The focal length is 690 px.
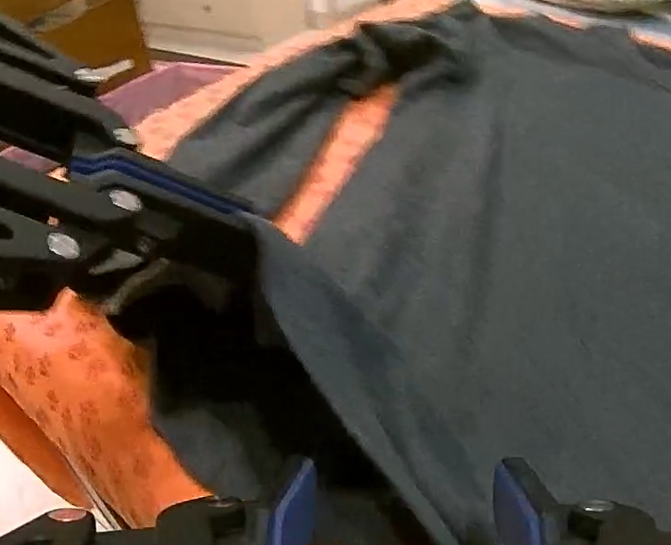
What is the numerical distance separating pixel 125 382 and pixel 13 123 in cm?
15.6

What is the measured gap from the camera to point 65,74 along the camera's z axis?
18.7 centimetres

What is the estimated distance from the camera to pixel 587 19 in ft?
2.079

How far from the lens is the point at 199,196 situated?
19.3cm

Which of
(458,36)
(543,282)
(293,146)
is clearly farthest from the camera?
(458,36)

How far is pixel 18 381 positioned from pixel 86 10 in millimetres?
737

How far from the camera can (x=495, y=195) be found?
0.377m

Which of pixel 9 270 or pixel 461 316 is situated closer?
pixel 9 270

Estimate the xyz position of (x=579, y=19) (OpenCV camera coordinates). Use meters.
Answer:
(0.242, -0.261, 0.636)

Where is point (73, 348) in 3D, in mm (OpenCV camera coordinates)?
(-134, 37, 331)

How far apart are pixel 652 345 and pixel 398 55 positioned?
32.0cm

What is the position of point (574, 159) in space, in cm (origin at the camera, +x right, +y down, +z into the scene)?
(14.5, -7.0, 40.1)

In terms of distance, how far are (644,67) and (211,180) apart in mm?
351

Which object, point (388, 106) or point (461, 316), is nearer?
point (461, 316)

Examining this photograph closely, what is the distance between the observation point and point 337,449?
0.245 m

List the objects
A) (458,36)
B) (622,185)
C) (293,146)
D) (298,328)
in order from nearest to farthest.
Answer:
(298,328) → (622,185) → (293,146) → (458,36)

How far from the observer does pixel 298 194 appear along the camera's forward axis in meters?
0.420

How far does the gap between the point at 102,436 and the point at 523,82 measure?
1.271ft

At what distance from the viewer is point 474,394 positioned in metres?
0.268

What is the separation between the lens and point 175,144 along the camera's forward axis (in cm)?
46.2

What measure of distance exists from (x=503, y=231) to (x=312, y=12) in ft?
9.453

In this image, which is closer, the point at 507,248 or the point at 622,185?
the point at 507,248

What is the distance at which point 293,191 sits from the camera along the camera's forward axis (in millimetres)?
415
